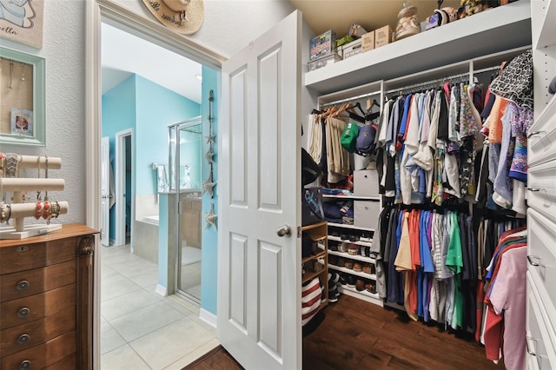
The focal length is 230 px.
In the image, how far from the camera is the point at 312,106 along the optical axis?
261 centimetres

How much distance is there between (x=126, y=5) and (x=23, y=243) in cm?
122

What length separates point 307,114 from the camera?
2537 mm

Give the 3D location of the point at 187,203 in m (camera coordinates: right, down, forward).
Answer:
(-0.98, 0.20, 2.46)

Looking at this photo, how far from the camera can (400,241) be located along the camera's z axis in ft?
6.25

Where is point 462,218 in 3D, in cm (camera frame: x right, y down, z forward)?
(139, 25, 172)

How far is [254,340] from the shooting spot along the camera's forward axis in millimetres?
1356

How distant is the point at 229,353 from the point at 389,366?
3.42 feet

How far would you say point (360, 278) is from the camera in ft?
7.71

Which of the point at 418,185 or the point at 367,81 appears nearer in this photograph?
the point at 418,185

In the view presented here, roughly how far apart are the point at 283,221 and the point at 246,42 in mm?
1513

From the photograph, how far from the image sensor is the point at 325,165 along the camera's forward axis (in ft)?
7.95

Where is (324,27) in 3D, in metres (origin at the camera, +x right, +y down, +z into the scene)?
(0.53, -1.80, 2.61)

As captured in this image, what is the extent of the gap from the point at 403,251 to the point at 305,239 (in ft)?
2.67

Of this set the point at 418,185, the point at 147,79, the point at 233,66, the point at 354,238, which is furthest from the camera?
the point at 147,79

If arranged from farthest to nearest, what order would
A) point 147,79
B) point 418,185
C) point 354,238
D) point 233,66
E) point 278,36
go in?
point 147,79, point 354,238, point 418,185, point 233,66, point 278,36

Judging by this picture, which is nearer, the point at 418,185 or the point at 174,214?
the point at 418,185

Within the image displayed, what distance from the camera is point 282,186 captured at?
1.20 meters

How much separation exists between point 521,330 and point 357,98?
2146 mm

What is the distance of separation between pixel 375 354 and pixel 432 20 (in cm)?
248

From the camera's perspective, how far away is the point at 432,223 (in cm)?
180

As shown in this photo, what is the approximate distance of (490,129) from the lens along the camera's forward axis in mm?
1380
